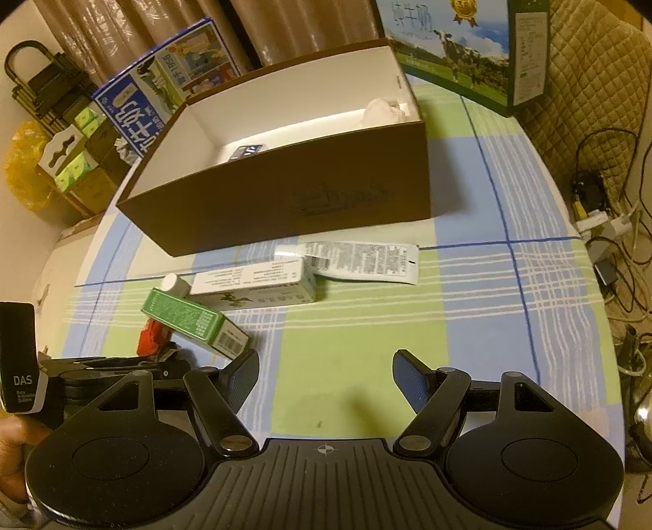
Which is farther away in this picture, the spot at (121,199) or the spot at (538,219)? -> It would be the spot at (121,199).
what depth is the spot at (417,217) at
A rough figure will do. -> It's 30cm away.
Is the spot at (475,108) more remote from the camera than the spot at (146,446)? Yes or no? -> yes
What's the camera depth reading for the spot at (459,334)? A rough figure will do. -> Estimated at 24cm.
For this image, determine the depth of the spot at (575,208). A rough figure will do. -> The depth is 53cm.
